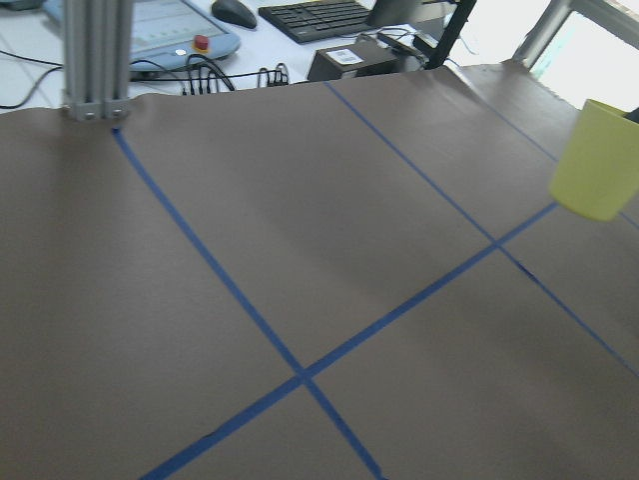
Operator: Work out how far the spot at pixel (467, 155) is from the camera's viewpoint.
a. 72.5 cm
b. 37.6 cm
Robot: a
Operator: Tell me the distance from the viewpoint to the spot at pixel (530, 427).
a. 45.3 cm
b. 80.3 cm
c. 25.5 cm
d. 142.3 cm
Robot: a
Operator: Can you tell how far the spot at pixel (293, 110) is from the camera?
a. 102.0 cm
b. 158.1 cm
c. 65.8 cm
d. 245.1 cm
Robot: c
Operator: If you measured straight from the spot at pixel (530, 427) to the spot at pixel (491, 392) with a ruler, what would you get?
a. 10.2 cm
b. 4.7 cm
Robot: b
